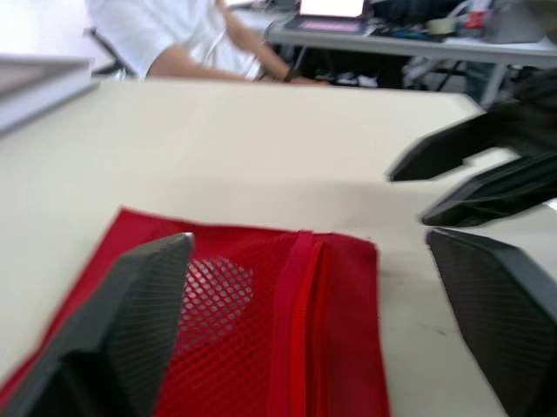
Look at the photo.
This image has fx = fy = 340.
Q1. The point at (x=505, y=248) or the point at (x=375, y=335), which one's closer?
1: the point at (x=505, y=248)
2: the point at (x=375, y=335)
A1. 1

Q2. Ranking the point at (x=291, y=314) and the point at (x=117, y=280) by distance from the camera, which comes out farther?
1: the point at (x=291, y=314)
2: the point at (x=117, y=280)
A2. 1

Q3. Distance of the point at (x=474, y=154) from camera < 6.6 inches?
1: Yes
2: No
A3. 2

